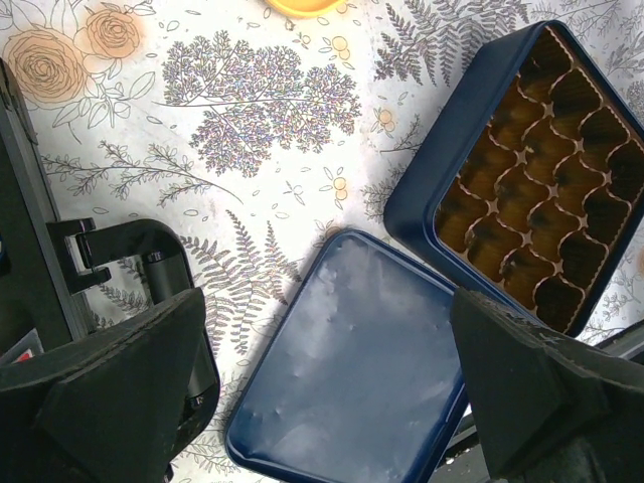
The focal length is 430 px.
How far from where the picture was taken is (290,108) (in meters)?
0.29

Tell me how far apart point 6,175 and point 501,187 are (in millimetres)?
315

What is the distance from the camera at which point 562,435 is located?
2.99 inches

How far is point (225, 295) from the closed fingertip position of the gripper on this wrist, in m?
0.16

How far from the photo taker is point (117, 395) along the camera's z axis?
3.53 inches

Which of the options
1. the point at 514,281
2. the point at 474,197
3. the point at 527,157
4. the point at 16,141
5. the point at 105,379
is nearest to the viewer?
the point at 105,379

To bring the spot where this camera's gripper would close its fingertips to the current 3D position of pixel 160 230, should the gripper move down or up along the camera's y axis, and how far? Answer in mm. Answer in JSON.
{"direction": "up", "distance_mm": 26}

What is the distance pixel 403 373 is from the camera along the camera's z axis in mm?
352

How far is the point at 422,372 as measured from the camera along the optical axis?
0.36 meters

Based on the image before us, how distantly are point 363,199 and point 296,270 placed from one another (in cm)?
7.2

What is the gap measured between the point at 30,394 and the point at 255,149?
0.24m

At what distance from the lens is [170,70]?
10.38 inches

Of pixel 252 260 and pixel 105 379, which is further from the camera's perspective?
pixel 252 260

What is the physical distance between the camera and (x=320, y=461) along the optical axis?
0.33m

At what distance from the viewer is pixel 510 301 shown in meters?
0.32

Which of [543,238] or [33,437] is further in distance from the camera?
[543,238]

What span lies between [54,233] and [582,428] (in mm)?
222

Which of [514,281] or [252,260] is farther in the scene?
[514,281]

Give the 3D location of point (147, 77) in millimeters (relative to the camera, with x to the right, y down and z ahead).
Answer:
(-103, -97, 259)

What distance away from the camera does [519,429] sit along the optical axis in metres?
0.09

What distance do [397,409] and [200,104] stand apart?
0.28m

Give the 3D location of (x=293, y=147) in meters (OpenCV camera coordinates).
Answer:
(-0.019, -0.064, 0.297)

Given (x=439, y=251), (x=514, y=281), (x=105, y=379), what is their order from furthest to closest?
(x=514, y=281) → (x=439, y=251) → (x=105, y=379)

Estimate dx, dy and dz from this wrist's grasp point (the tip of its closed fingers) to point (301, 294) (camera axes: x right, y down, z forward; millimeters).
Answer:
(-17, 17, 159)

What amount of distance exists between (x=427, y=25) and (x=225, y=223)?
0.691 feet

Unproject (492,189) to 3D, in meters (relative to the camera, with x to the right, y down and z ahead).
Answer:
(0.125, -0.038, 0.312)

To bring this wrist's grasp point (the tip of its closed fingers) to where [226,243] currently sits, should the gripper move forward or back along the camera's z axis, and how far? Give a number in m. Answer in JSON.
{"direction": "forward", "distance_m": 0.139}
